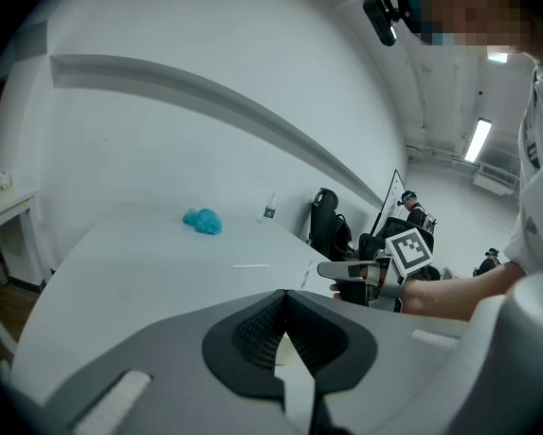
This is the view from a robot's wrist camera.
Say whether the spot at (403,139) sits closer to the lens than the spot at (366,249) does. Write 1 for yes and 0 for no. 0
what is distance of the spot at (381,157) to the camera
Report lengths in cm. 177
If I'm looking through this camera, how far away is the spot at (284,231) (cm)? 96
I'd like to know the distance between the spot at (383,293) and the spot at (381,157). Report lengths in cm. 245
distance the spot at (284,231) and the spot at (307,152)
Report lengths in cm. 79
